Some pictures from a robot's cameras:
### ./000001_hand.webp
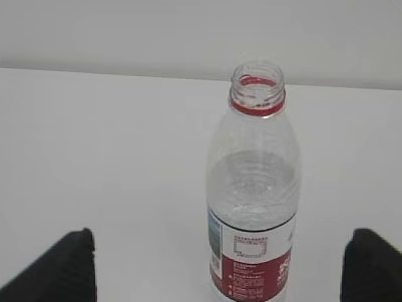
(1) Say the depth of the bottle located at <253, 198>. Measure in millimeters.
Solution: 301 mm
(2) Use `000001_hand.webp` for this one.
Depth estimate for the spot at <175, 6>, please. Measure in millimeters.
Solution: 586 mm
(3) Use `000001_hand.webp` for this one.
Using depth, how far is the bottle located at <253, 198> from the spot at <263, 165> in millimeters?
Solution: 23 mm
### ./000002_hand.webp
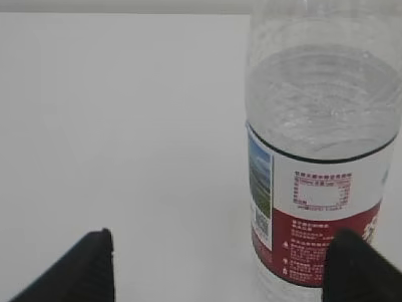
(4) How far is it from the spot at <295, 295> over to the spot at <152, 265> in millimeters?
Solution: 91 mm
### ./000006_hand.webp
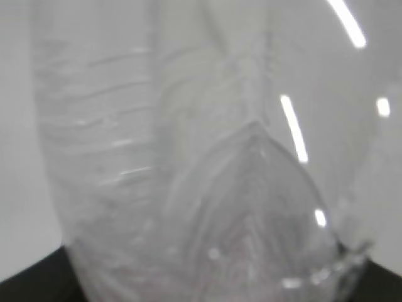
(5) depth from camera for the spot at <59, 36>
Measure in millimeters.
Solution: 421 mm
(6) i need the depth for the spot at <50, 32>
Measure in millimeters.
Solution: 406 mm
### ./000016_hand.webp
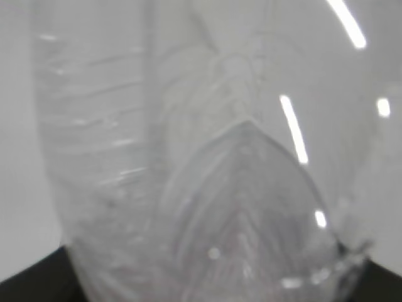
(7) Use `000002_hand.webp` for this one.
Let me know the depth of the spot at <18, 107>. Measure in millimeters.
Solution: 429 mm
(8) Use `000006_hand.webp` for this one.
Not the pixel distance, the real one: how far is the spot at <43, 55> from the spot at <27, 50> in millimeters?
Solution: 25 mm
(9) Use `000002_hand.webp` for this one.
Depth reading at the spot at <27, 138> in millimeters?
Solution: 398 mm
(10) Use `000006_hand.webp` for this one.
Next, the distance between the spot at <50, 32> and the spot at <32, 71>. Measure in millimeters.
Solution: 59 mm
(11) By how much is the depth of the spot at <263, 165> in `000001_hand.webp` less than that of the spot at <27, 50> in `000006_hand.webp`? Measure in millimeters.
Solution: 83 mm
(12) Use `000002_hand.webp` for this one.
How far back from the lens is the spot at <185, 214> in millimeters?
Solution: 327 mm
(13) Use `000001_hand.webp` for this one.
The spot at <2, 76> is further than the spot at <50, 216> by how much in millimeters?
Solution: 167 mm
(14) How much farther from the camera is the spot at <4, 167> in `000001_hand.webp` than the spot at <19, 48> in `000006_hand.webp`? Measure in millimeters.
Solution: 167 mm
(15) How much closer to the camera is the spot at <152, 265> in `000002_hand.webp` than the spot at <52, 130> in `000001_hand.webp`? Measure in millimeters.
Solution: 272 mm
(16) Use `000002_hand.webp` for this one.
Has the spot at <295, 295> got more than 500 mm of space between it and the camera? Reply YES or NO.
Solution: NO
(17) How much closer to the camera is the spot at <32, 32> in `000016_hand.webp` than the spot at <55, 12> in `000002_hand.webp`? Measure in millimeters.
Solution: 187 mm
